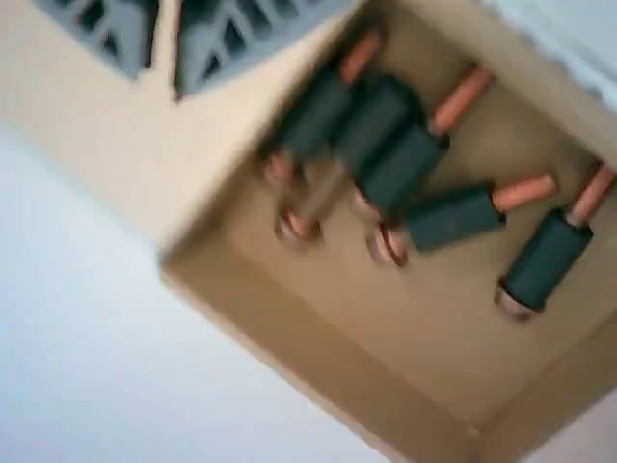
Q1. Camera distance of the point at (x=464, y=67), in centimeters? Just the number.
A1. 25.2

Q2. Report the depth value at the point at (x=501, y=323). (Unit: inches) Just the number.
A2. 11.5

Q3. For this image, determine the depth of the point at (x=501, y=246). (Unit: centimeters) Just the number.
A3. 27.6

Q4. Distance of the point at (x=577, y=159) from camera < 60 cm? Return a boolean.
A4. True

